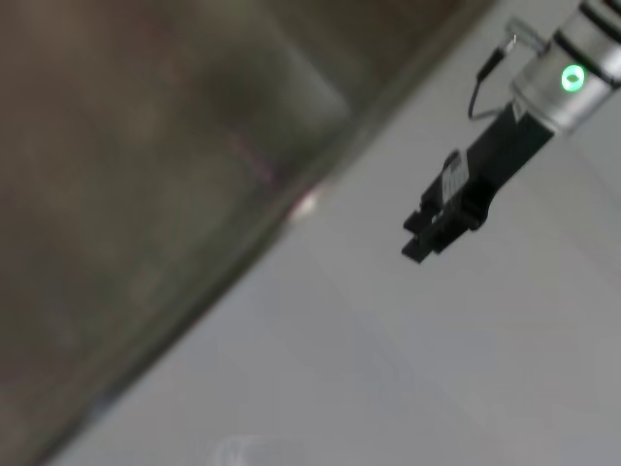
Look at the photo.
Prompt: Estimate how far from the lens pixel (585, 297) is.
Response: Around 0.656m.

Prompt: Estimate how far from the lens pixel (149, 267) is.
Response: Around 1.061m.

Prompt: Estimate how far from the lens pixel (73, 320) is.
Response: Around 1.046m.

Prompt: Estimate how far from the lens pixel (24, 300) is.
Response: Around 1.075m.

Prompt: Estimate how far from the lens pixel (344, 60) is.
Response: Around 1.094m.

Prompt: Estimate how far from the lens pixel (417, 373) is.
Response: Around 0.578m.

